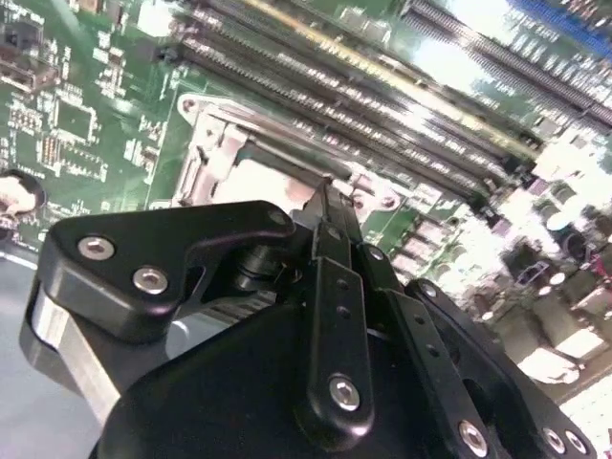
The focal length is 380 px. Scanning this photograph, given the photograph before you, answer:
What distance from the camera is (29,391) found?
283mm

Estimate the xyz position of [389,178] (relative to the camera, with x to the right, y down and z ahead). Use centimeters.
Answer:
(3.7, -2.2, 16.6)

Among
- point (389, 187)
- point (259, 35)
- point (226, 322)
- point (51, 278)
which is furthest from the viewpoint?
point (226, 322)

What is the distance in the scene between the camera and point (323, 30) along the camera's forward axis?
136 millimetres

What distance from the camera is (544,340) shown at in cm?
17.8

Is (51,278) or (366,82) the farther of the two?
(366,82)

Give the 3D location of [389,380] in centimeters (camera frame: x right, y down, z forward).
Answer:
(1.8, 3.2, 7.9)

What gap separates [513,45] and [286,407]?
0.14 m

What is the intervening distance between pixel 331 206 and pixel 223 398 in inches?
3.82

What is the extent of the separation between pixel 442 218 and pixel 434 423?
12.2 cm

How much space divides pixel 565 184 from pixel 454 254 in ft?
0.18

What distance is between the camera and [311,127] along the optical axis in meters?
0.16

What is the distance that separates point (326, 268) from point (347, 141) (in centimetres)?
7.9

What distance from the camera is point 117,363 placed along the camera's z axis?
0.06 meters

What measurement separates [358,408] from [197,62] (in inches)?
5.30

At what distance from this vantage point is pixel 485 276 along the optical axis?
0.19 meters

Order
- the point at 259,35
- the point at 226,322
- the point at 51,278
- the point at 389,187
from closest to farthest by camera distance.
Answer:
the point at 51,278
the point at 259,35
the point at 389,187
the point at 226,322

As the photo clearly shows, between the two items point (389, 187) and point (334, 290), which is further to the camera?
point (389, 187)

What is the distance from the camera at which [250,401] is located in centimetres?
6.2

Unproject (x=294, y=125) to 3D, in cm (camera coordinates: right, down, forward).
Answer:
(-0.4, -4.2, 15.6)

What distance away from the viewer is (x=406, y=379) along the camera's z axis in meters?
0.08

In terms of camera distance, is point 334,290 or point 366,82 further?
point 366,82

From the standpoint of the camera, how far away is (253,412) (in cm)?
6.0
